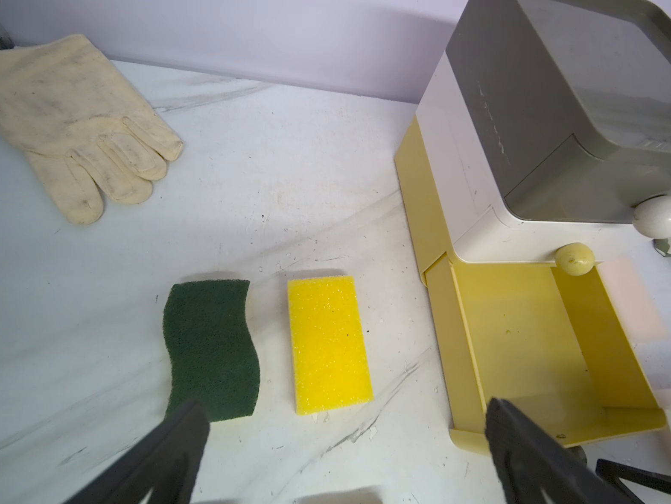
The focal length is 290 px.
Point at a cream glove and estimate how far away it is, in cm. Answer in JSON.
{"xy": [53, 95], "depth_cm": 32.7}
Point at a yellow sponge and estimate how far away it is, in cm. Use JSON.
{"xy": [332, 378], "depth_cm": 25.9}
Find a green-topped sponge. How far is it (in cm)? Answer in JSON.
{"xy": [216, 367], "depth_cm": 23.9}
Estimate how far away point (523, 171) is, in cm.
20.4
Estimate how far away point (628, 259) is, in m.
0.450
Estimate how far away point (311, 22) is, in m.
0.401
